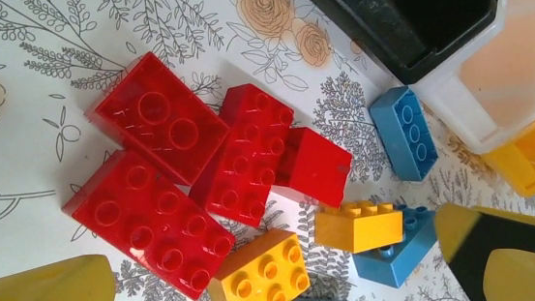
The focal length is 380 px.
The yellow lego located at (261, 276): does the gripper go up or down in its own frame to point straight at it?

down

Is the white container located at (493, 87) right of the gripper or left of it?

right

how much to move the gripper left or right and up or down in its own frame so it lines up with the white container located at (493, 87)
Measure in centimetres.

18.1 cm to the right; 4.1 cm down

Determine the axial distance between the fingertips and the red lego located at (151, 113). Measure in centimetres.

roughly 6.7 cm

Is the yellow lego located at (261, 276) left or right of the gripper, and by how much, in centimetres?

1.6 cm to the left

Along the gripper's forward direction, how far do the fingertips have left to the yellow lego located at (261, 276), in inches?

roughly 2.4 in

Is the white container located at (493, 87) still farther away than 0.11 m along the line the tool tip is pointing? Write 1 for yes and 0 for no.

1

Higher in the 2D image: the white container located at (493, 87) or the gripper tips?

the white container located at (493, 87)

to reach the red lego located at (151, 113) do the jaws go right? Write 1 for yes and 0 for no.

0

